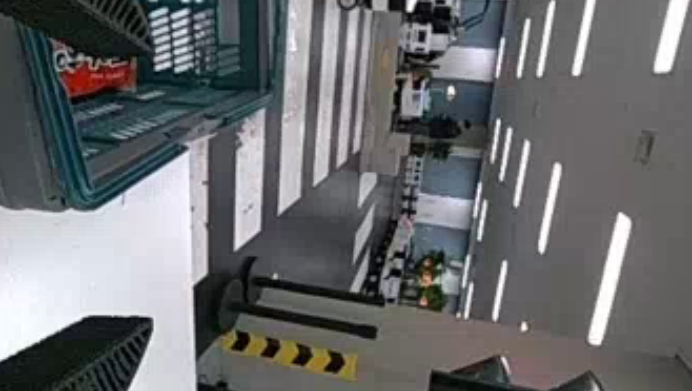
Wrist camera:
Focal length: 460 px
the surface at (32, 293) camera distance (m) = 0.39
distance from the surface at (501, 274) to the surface at (55, 179) (m) = 9.17
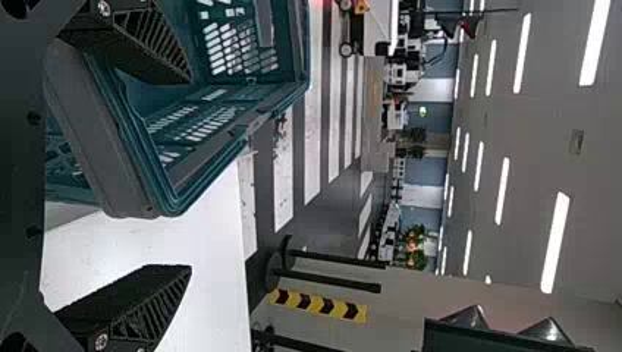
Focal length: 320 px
the surface at (319, 206) camera distance (m) = 3.88
distance from the surface at (578, 192) to the surface at (432, 27) (m) = 8.69
